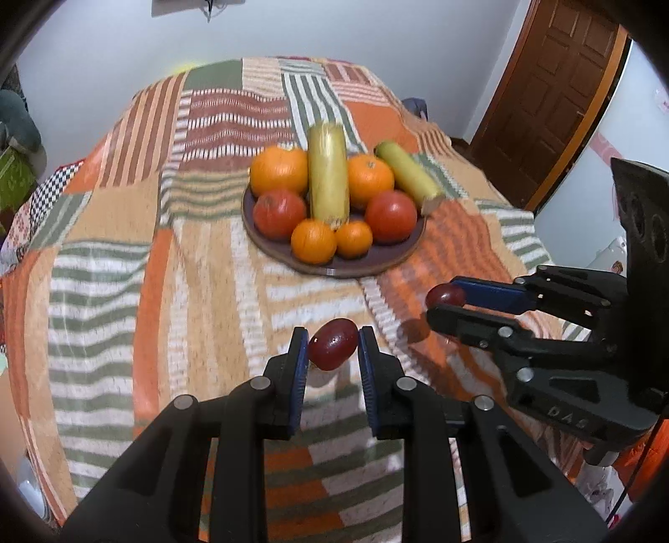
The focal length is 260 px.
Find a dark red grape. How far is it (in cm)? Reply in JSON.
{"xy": [333, 343], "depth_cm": 11.1}
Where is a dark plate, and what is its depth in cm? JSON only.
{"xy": [381, 257], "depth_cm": 22.8}
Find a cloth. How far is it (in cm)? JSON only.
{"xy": [140, 296], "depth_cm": 16.9}
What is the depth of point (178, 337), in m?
0.165
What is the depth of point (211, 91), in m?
0.317
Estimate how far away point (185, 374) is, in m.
0.149
